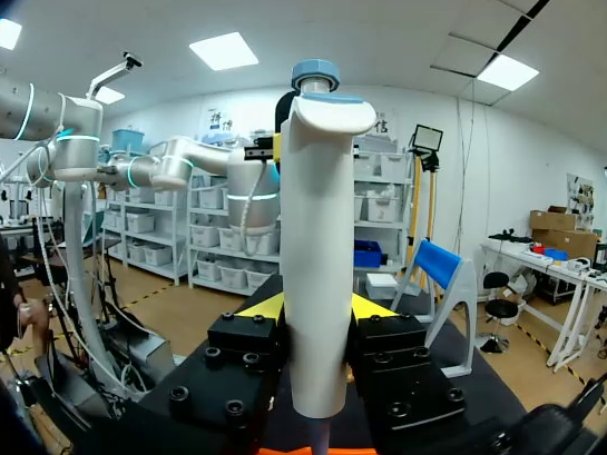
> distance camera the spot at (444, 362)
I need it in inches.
16.3
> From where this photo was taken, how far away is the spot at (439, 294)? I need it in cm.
221.9
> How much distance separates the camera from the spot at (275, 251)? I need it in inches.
97.9
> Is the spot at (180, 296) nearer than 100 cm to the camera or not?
no
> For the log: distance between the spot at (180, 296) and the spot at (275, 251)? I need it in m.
1.207
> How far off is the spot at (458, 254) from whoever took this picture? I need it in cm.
242.7
